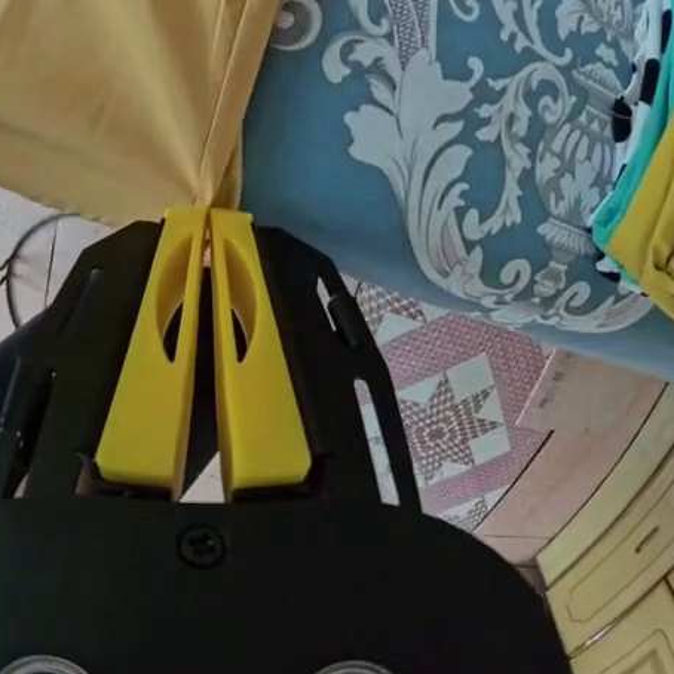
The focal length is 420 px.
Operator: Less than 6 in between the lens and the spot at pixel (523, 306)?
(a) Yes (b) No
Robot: b
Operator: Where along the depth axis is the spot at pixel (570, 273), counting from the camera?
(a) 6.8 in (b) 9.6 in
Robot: b
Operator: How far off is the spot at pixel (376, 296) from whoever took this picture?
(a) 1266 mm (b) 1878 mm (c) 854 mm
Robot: c
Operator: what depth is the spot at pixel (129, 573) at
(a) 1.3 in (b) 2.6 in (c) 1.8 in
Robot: c
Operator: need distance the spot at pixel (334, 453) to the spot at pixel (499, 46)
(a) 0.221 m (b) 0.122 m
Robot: a
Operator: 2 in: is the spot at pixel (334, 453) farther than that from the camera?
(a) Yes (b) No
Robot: a
